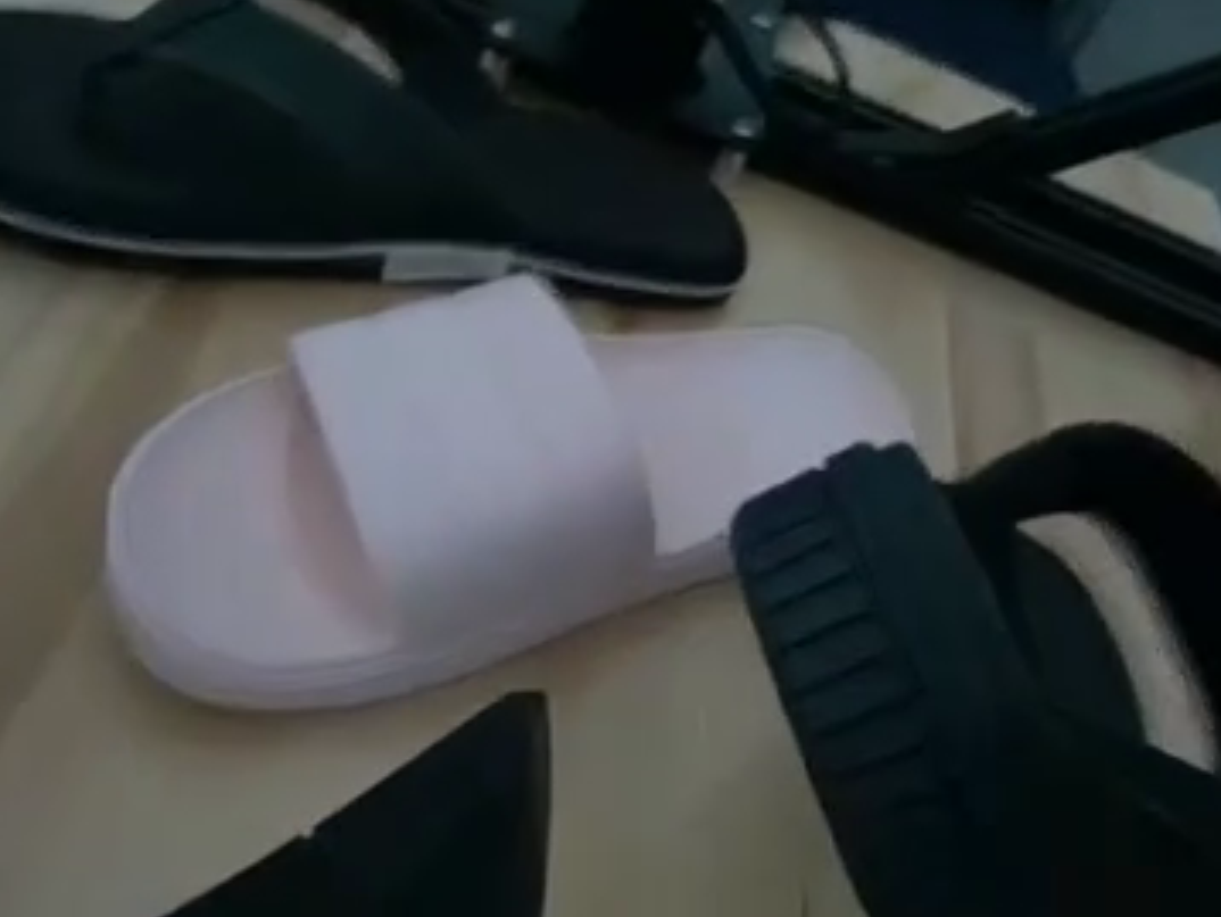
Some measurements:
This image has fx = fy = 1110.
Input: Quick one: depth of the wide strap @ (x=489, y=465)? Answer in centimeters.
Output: 27.4 cm
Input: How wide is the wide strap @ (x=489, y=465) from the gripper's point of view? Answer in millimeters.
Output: 72 mm
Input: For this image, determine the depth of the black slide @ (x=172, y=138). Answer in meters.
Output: 0.334 m
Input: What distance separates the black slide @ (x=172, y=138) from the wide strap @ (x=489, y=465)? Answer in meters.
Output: 0.162 m
